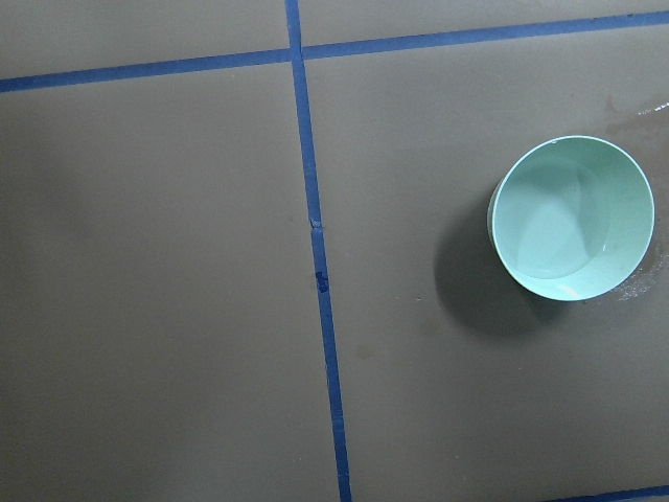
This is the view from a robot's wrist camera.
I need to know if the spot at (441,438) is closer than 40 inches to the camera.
yes
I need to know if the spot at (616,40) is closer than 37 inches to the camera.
yes
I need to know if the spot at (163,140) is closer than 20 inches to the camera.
yes
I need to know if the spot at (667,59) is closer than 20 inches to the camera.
yes
